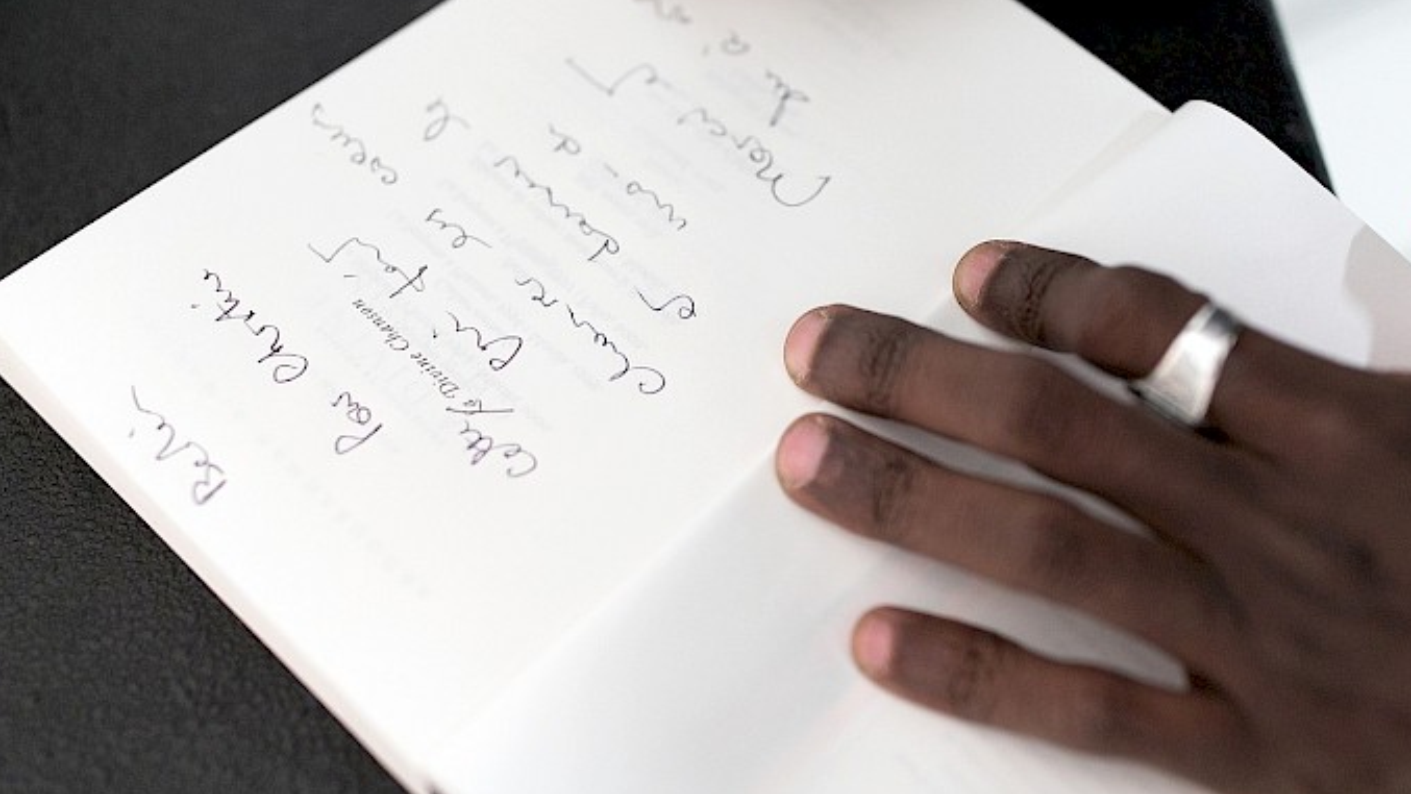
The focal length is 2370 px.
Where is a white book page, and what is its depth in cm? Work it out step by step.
Pixel: (536, 280)
Edges: (144, 509), (1020, 9)
Size in pixels = sqrt((1020 - 144)**2 + (509 - 9)**2) = 1009 px
Real size ~ 19.6 cm
Distance = focal length * real size / size in pixels = 2370 * 19.6 / 1009 = 46.0 cm
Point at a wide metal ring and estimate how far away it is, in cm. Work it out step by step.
Pixel: (1191, 367)
Edges: (1166, 415), (1224, 309)
Size in pixels = sqrt((1224 - 1166)**2 + (415 - 309)**2) = 121 px
Real size ~ 2.2 cm
Distance = focal length * real size / size in pixels = 2370 * 2.2 / 121 = 43.1 cm
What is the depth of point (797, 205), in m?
0.472
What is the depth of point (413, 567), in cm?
41.9
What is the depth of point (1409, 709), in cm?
40.4
